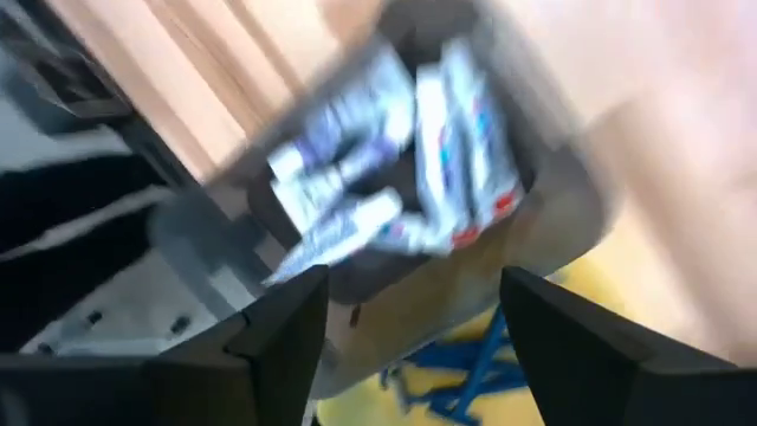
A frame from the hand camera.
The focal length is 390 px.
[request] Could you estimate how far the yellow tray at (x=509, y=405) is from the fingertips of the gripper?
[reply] Looks like 229 mm.
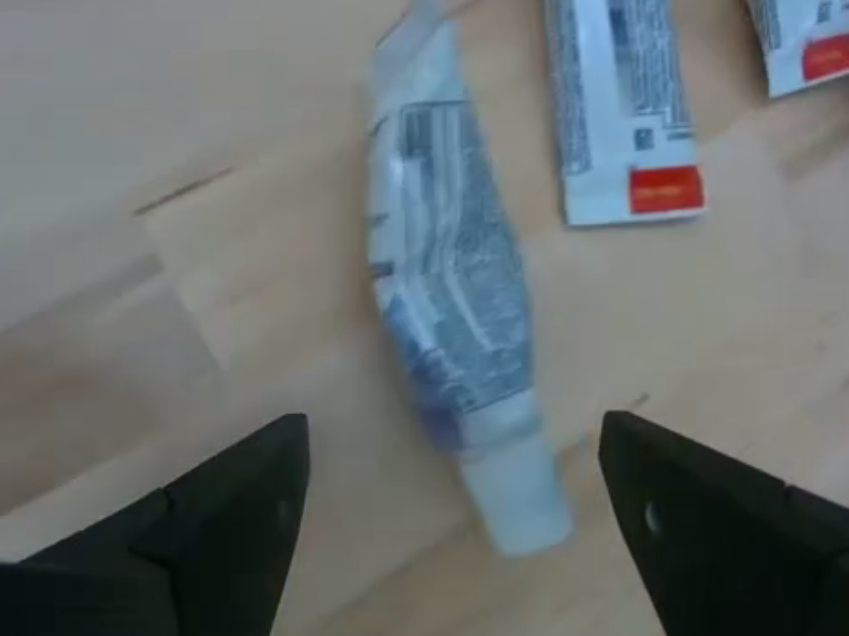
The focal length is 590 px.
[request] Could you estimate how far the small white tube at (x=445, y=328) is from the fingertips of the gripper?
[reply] Looks like 20 mm.
